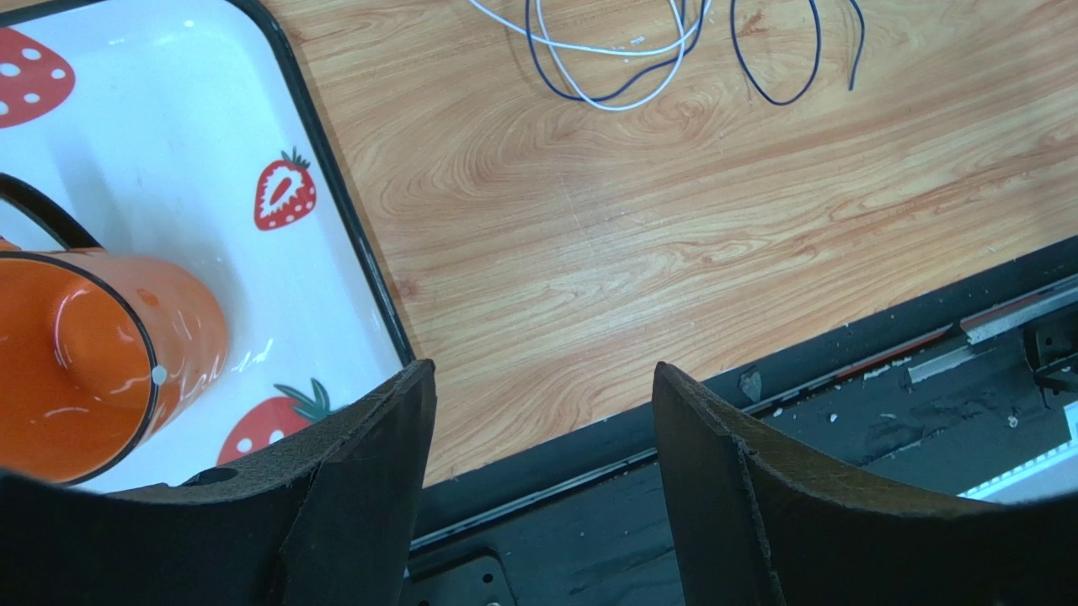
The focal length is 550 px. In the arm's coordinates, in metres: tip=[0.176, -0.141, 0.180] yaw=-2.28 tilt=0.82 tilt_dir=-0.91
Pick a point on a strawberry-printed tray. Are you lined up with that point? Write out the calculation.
Strawberry-printed tray: pixel (151, 139)
Spot straight below the gripper: (484, 317)
Gap right in the picture ≈ -0.166 m
Gap up in the picture ≈ 0.092 m
Picture right, in the arm's axes = (cos(yaw), sin(yaw)) = (cos(-2.28), sin(-2.28)) = (-0.651, -0.759)
Picture up, in the arm's axes = (-sin(yaw), cos(yaw)) = (0.759, -0.651)
Move = gap right × picture right + gap up × picture up = -0.166 × (-0.651, -0.759) + 0.092 × (0.759, -0.651) = (0.178, 0.066) m
Target = tip + move = (0.176, -0.141) + (0.178, 0.066) = (0.354, -0.075) m
Distance to move = √(0.178² + 0.066²) = 0.190 m
Lined up (within 0.02 m)? 0.190 ≥ 0.02, so no
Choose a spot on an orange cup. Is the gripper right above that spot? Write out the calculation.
Orange cup: pixel (89, 380)
Spot straight below the gripper: (484, 317)
Gap right in the picture ≈ -0.198 m
Gap up in the picture ≈ -0.027 m
Picture right, in the arm's axes = (cos(yaw), sin(yaw)) = (cos(-2.28), sin(-2.28)) = (-0.651, -0.759)
Picture up, in the arm's axes = (-sin(yaw), cos(yaw)) = (0.759, -0.651)
Move = gap right × picture right + gap up × picture up = -0.198 × (-0.651, -0.759) + (-0.027) × (0.759, -0.651) = (0.108, 0.168) m
Target = tip + move = (0.176, -0.141) + (0.108, 0.168) = (0.284, 0.027) m
Distance to move = √(0.108² + 0.168²) = 0.200 m
Lined up (within 0.02 m)? 0.200 ≥ 0.02, so no
